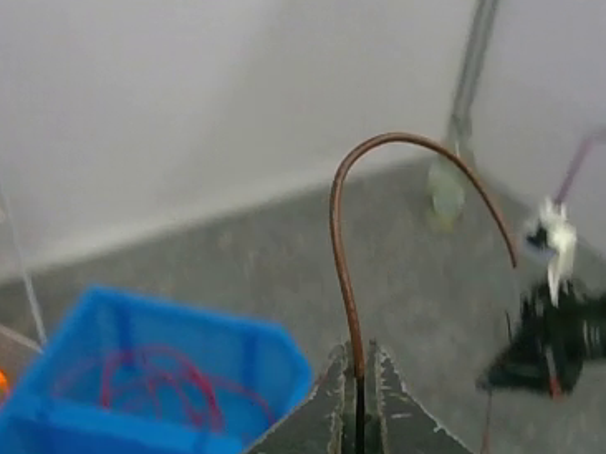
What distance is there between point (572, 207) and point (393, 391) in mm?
1044

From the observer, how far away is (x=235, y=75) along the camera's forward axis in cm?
91.1

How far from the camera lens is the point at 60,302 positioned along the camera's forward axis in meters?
0.806

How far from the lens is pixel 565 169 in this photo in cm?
104.9

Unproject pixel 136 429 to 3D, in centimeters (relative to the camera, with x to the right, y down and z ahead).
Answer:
(-13.6, 16.7, 53.9)

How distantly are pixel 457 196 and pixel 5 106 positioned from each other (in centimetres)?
59.8

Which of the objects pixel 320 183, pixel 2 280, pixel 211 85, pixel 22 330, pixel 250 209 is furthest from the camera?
pixel 320 183

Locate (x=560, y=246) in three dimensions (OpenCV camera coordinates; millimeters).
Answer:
(217, 16, 530)

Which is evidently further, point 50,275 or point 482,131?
point 482,131

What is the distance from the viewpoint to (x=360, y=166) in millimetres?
1118

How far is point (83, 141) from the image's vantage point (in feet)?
2.744

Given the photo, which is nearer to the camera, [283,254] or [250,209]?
[283,254]

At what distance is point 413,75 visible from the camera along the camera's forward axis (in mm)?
1106

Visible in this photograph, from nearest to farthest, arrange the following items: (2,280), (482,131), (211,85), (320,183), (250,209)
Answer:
(2,280) < (211,85) < (250,209) < (320,183) < (482,131)

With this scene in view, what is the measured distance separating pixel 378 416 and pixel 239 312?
727mm

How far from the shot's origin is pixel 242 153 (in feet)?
3.231

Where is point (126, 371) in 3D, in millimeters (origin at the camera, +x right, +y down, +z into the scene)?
(-186, 155, 701)

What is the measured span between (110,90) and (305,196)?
1.105ft

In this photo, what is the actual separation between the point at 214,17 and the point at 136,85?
0.425ft

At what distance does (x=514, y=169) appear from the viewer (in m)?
1.140

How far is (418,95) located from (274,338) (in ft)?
2.125

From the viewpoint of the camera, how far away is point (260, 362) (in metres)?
0.650

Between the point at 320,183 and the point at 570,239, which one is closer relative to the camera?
the point at 570,239
